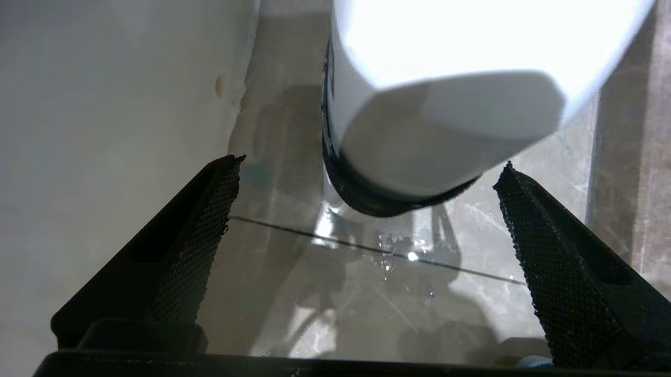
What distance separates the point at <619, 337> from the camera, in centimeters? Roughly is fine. 7 centimeters
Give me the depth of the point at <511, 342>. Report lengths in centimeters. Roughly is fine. 26 centimeters
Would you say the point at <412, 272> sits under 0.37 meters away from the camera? yes
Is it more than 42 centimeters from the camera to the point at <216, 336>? no
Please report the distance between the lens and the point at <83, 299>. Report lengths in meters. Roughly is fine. 0.07 meters
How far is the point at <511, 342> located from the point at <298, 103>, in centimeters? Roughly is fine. 26 centimeters
